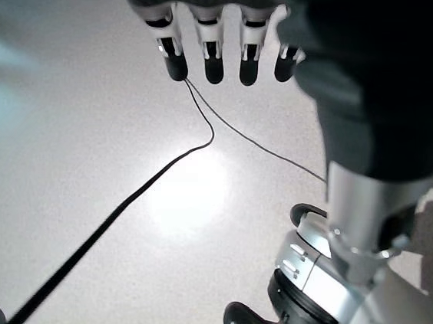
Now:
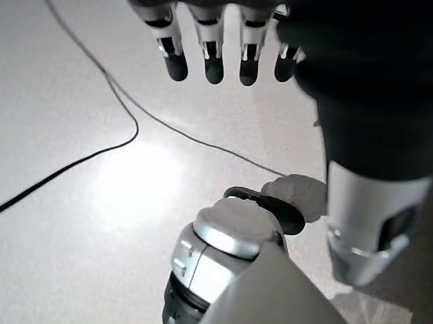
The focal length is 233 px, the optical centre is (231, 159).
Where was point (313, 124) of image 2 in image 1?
hidden
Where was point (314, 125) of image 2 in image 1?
hidden
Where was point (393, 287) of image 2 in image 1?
out of view
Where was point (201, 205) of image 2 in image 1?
[267, 212]
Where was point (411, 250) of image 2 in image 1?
out of view
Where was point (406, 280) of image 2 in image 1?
out of view
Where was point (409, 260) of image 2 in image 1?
out of view
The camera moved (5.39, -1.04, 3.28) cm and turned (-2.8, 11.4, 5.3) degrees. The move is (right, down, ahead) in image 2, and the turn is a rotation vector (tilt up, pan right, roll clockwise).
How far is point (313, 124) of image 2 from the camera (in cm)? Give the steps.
In image 1: hidden, so can't triangulate
Estimated depth ≈ 58.1 cm
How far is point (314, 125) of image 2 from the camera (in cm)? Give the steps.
In image 1: hidden, so can't triangulate
Estimated depth ≈ 58.1 cm
